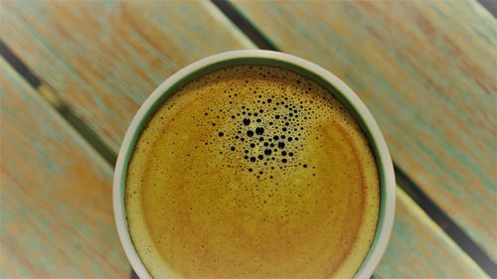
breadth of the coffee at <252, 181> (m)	0.072
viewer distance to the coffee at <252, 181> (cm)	17.9
